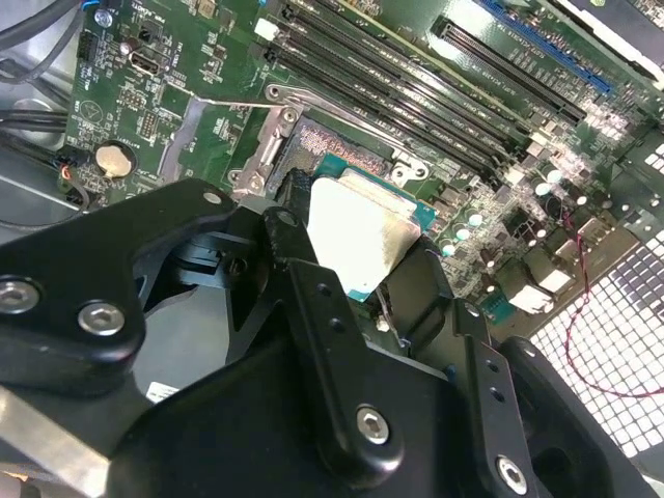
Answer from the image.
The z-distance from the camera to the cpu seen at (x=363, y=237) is 15cm.
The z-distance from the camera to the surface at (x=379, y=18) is 19cm.
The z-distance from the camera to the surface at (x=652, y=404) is 19cm.
